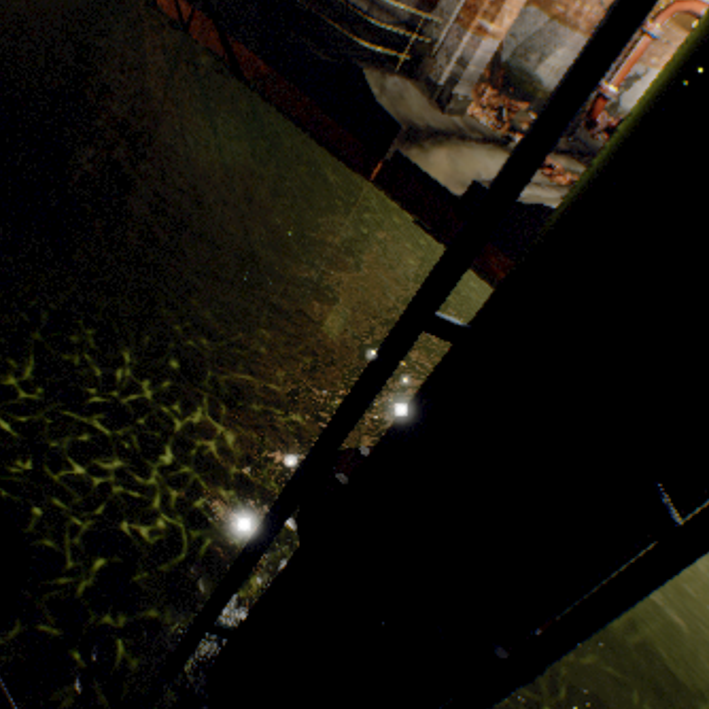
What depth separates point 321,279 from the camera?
14.0 meters

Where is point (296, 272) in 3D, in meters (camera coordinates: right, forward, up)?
(-1.32, 14.14, 1.64)

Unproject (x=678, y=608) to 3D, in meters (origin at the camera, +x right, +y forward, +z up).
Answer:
(4.77, 10.90, -3.90)

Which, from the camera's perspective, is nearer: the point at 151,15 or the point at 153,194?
the point at 151,15

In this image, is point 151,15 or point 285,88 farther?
point 151,15

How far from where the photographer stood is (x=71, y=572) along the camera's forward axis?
8.16 meters

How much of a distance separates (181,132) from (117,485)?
8975 millimetres

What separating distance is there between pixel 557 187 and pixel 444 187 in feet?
10.4

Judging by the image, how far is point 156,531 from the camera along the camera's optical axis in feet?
30.7

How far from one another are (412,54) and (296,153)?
2.87 metres

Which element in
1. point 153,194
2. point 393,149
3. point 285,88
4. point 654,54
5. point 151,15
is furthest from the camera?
point 654,54

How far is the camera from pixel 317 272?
13833 millimetres

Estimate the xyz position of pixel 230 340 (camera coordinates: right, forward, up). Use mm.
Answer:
(-2604, 13554, 243)

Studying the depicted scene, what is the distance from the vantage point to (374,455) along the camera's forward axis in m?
3.01

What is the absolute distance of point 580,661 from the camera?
11124mm

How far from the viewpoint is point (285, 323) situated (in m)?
14.2

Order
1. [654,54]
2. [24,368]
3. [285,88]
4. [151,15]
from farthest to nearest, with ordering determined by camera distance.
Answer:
[654,54]
[151,15]
[285,88]
[24,368]

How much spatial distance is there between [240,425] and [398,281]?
156 inches

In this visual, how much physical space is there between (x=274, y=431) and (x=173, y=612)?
429 cm

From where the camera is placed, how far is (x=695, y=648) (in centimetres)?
1085

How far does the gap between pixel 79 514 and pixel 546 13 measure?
16112mm

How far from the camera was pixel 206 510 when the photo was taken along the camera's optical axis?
1018 cm
